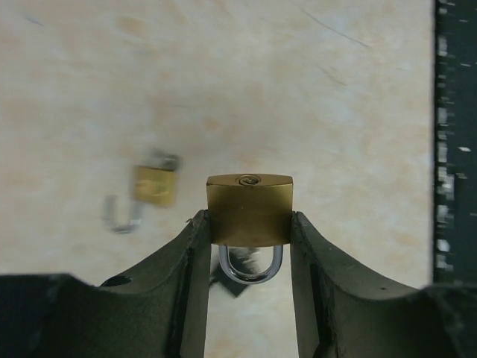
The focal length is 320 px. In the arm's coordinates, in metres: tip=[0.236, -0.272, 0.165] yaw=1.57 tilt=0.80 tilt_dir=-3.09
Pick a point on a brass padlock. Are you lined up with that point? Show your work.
Brass padlock: at (250, 198)
Where the gripper would land if lowered straight down: (252, 220)
Offset right in the image ≈ -0.001 m
Offset up in the image ≈ 0.013 m
Image right, in the arm's axes = (cos(yaw), sin(yaw)) = (cos(1.57), sin(1.57)) = (0.001, 1.000)
Image up, in the arm's axes = (-sin(yaw), cos(yaw)) = (-1.000, 0.001)
Move = offset right * image right + offset up * image up = -0.001 * (0.001, 1.000) + 0.013 * (-1.000, 0.001) = (-0.013, -0.001) m
New position = tip + move = (0.236, -0.272) + (-0.013, -0.001) = (0.223, -0.273) m
Distance to move = sqrt((-0.013)^2 + (-0.001)^2) = 0.013 m
Lined up (within 0.02 m)? 0.013 < 0.02, so yes
